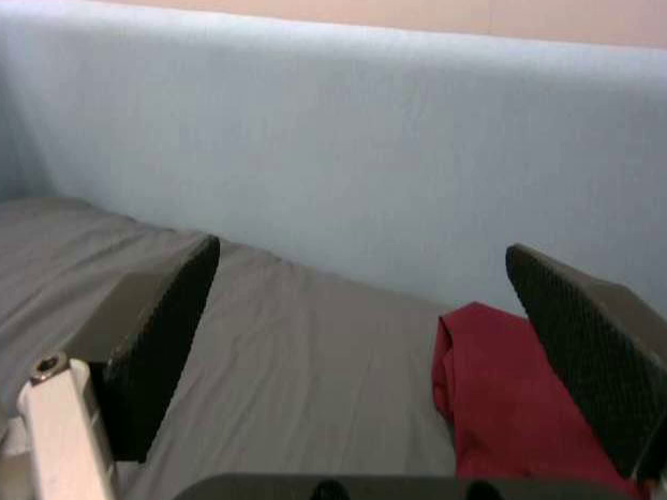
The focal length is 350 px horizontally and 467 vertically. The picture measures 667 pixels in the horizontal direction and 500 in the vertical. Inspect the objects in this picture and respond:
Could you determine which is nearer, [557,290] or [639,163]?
[557,290]

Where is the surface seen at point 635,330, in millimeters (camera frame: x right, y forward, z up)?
(69, 79, -14)

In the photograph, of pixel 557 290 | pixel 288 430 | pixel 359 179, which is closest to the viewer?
pixel 557 290

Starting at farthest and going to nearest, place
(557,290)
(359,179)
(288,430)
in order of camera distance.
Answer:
(359,179) > (288,430) > (557,290)

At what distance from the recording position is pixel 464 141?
472 mm

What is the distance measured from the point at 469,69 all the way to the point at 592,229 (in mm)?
231

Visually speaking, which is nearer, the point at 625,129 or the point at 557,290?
the point at 557,290

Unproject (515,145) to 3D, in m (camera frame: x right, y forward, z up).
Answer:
(0.239, 0.456, 0.103)

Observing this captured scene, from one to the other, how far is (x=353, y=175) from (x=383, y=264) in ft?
0.397

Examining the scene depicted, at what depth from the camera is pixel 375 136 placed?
1.649ft

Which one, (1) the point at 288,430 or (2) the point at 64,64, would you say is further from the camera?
(2) the point at 64,64

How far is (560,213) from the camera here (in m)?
0.467

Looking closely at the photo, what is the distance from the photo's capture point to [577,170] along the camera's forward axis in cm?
44.6

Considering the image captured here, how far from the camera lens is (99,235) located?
622 millimetres

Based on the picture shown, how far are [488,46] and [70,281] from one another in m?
0.643

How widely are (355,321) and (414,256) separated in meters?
0.125

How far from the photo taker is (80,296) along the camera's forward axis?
50.1 cm

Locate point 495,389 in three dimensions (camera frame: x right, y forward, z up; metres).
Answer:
(0.187, 0.400, -0.121)

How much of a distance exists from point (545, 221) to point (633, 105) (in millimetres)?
134

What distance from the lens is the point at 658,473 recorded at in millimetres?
75

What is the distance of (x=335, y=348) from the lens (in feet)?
1.528

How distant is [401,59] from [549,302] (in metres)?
0.416

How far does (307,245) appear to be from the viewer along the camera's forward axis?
23.45 inches
